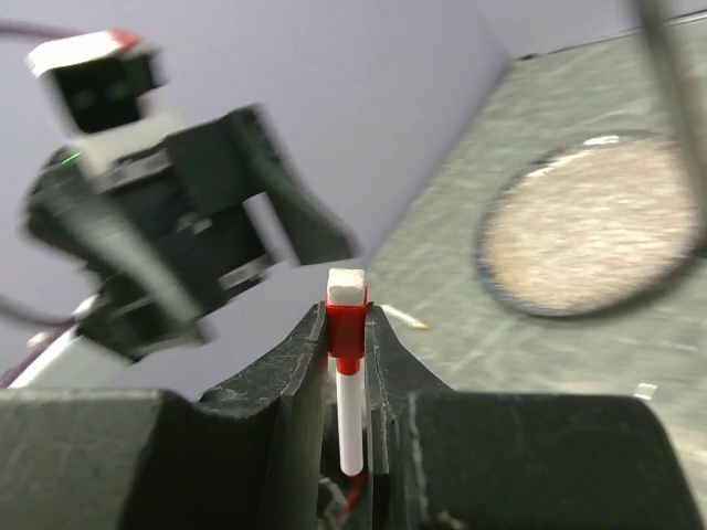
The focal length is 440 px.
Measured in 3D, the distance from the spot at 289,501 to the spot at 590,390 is 42.4 cm.
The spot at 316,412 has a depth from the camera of 10.4 cm.
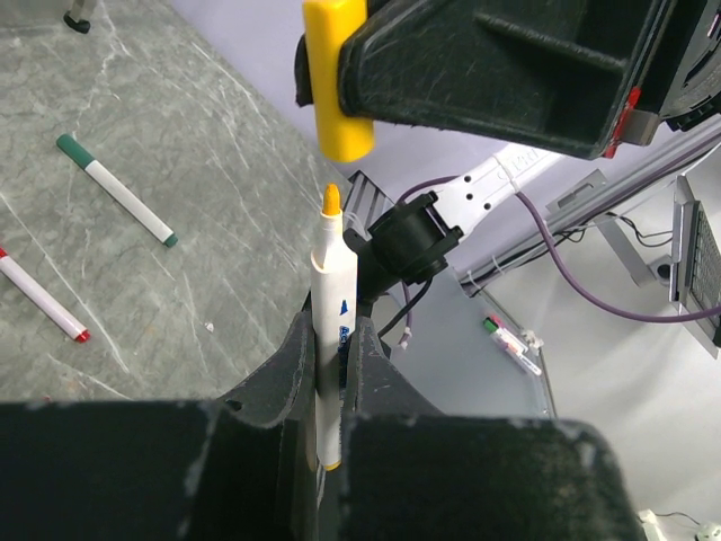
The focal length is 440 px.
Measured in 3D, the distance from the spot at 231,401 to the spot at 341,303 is 4.7 cm.
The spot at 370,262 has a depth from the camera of 51.3 cm.
